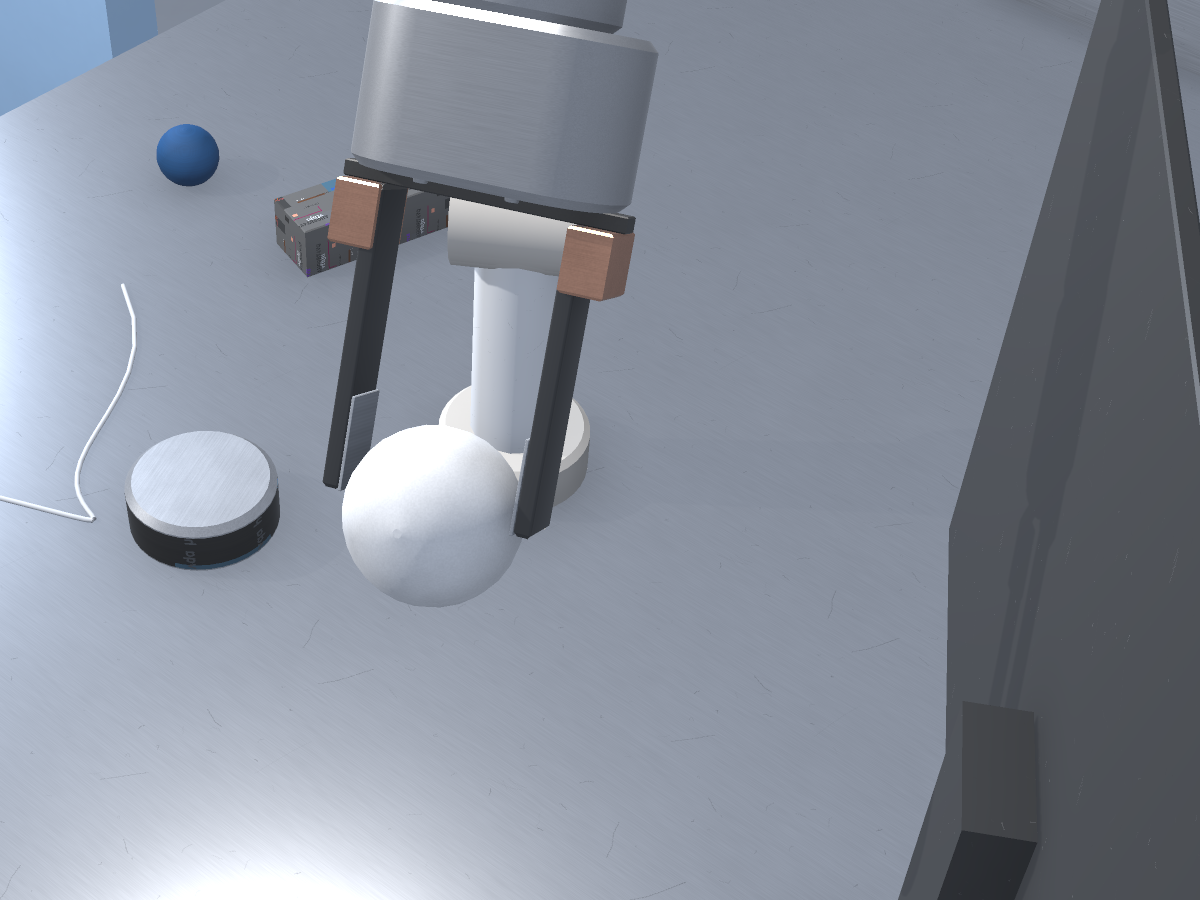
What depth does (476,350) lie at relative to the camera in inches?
41.13

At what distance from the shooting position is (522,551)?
42.18 inches

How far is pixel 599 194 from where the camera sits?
2.049 ft

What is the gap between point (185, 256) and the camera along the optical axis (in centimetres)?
124.4

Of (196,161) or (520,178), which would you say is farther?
(196,161)

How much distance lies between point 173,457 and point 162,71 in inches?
18.01

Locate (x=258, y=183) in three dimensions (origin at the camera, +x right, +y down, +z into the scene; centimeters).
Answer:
(-24.0, -18.7, 130.8)

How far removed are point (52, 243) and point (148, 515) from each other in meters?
0.304

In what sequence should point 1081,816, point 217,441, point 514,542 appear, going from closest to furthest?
point 1081,816
point 514,542
point 217,441

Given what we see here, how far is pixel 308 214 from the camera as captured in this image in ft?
4.014

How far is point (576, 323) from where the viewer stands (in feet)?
2.135

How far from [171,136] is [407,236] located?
176 mm

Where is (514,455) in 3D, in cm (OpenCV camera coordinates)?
(-5.0, 0.3, 107.8)

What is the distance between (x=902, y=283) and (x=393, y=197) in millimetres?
674

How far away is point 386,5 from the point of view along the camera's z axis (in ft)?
2.064

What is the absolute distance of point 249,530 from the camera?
3.394 ft

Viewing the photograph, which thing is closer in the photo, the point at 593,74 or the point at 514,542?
the point at 593,74

